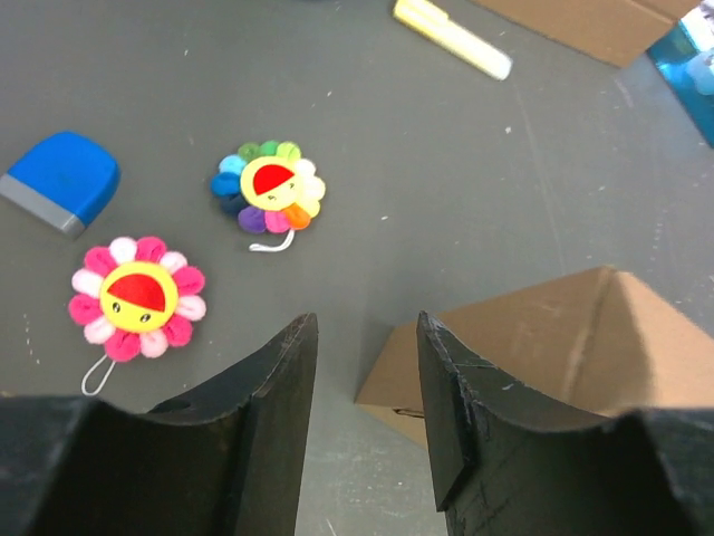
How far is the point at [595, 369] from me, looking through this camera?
0.127 m.
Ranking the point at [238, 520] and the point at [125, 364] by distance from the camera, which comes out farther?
The point at [125, 364].
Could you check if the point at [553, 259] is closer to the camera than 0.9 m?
Yes.
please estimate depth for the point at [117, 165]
0.258 m.
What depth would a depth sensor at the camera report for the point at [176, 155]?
0.286 m.
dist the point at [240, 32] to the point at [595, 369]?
0.327 m.
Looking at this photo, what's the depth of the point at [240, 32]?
0.324 m.
